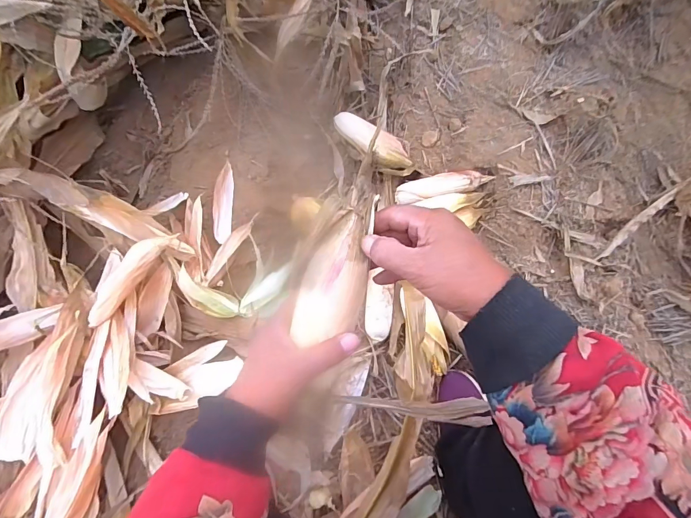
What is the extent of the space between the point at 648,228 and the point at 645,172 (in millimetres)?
147

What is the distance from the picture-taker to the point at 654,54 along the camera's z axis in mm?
948

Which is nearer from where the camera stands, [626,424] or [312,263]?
[626,424]

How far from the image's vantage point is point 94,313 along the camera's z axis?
600mm

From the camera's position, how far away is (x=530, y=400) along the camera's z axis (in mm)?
250

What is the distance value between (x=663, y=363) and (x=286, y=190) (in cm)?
80.0

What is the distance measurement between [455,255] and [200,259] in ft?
1.918

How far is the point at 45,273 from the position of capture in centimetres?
66.8

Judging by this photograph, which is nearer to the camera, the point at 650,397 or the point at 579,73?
the point at 650,397

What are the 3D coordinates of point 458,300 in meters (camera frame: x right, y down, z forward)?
(0.081, 0.029, 0.266)

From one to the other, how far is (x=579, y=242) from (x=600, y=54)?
573mm

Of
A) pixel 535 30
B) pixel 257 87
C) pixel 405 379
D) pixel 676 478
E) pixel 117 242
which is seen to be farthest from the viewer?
pixel 535 30

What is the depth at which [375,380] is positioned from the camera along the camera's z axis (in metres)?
0.729

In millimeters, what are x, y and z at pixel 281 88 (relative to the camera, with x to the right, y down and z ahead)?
(-154, -409, 893)

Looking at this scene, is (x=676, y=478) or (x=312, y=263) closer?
(x=676, y=478)

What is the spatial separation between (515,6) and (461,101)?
0.370 m

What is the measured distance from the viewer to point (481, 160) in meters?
0.875

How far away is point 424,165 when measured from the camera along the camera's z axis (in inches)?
35.40

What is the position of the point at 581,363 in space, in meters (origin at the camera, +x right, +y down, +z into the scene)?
(0.153, 0.068, 0.241)

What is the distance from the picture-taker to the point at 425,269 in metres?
0.272

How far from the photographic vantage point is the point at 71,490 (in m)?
0.561

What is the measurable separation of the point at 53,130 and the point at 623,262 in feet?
4.111

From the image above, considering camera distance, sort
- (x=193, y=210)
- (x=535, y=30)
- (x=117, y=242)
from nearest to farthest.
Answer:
(x=117, y=242) < (x=193, y=210) < (x=535, y=30)
